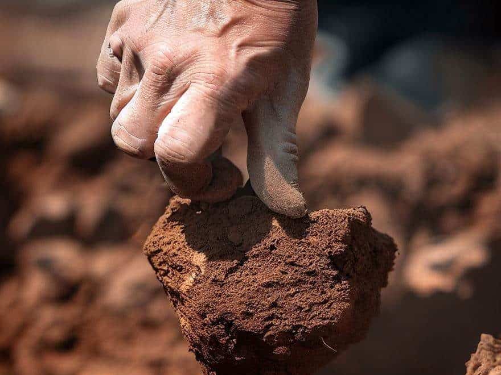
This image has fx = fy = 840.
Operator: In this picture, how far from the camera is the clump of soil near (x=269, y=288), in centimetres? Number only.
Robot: 35.4
